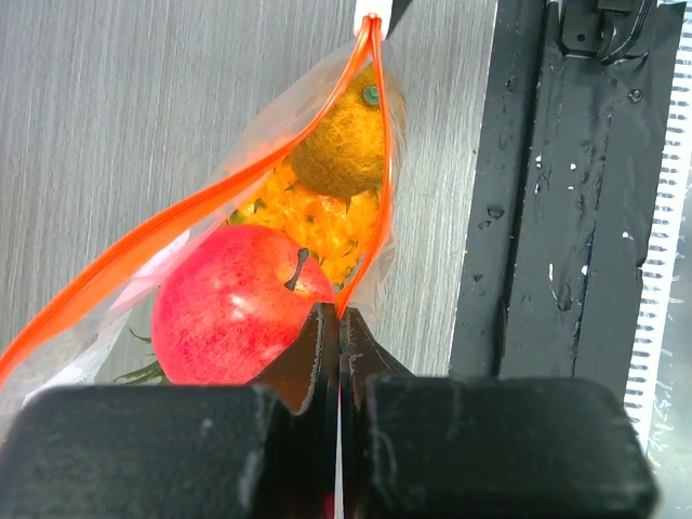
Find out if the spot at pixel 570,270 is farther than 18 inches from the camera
No
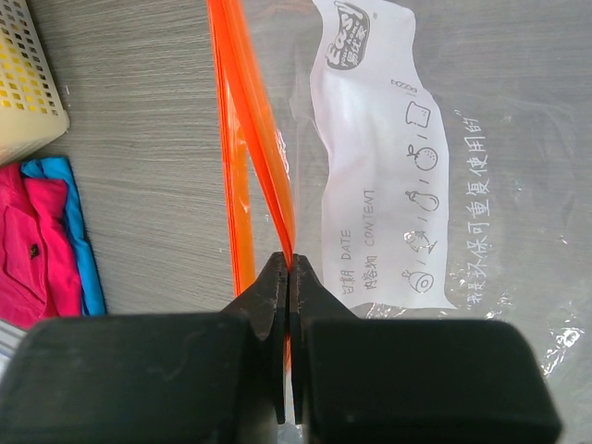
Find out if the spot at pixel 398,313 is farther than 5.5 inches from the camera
Yes
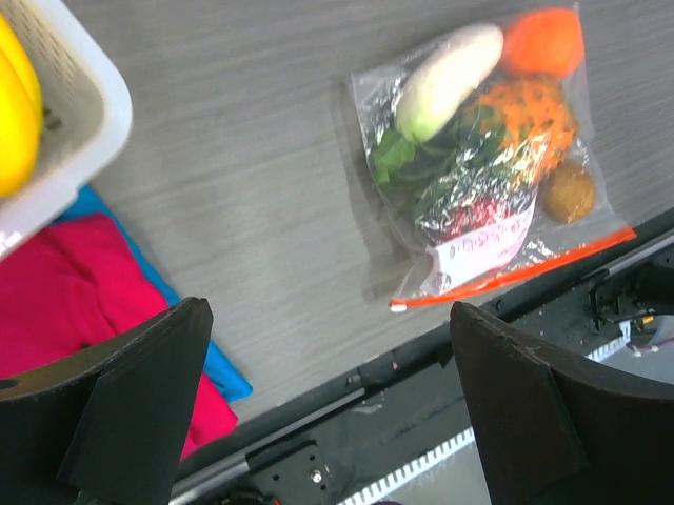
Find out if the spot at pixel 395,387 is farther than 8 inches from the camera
Yes
